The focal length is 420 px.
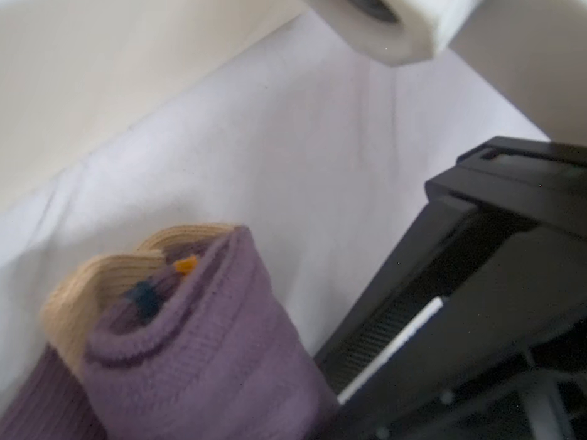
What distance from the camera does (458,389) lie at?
79mm

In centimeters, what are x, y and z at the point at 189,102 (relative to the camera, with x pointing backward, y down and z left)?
(-13.8, -3.6, 3.5)

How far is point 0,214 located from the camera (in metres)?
0.091

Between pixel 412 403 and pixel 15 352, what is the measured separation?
8.4 cm

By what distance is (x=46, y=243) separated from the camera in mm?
96

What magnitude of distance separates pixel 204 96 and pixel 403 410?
10.8 centimetres

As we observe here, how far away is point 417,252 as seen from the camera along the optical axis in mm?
109

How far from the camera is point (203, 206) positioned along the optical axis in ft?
0.425

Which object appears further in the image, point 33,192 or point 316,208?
point 316,208

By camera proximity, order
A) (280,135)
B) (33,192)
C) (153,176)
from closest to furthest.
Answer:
(33,192)
(153,176)
(280,135)

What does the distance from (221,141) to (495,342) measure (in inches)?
3.87

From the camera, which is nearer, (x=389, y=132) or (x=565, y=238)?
(x=565, y=238)

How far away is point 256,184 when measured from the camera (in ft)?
0.481

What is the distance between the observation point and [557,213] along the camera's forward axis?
0.302 feet

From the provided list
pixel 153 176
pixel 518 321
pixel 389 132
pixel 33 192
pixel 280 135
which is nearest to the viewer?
pixel 518 321

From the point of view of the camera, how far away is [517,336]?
74mm

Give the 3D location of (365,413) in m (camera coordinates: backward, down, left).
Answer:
(-0.084, 0.035, -0.013)

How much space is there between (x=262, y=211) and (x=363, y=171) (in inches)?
2.40

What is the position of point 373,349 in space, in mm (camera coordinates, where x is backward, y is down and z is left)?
(-110, 30, -19)

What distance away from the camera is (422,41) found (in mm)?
74

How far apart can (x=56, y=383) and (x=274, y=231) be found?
8.2cm

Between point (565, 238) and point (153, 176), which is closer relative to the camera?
point (565, 238)

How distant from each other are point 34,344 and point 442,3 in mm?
101
